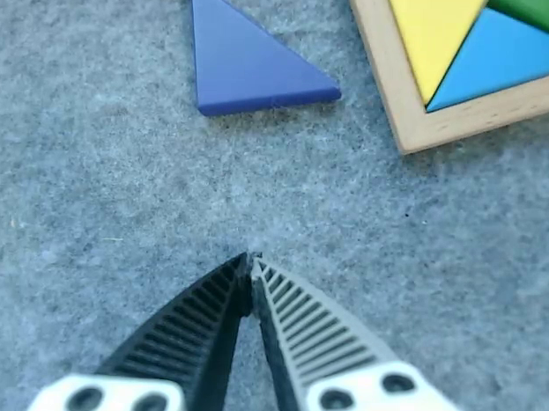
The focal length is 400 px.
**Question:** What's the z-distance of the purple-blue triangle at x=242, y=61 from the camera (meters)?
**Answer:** 0.129 m

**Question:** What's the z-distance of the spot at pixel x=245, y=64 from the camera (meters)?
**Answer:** 0.129 m

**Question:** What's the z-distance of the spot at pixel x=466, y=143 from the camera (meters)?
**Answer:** 0.124 m

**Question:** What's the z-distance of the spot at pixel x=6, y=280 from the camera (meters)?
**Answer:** 0.152 m

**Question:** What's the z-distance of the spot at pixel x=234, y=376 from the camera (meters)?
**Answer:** 0.134 m

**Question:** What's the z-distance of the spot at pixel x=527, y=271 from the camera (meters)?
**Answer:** 0.119 m

